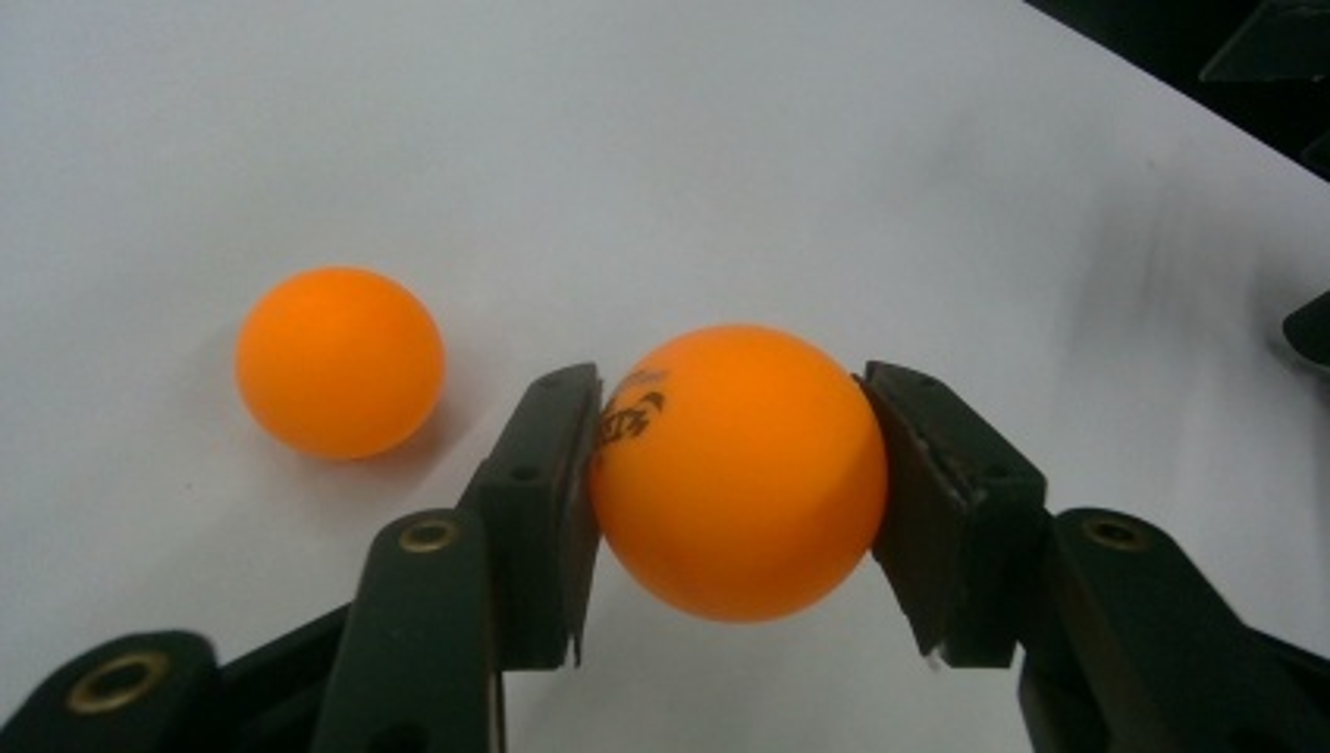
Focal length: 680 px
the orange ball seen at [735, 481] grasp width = 1.3 inches
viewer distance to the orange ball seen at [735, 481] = 2.7 inches
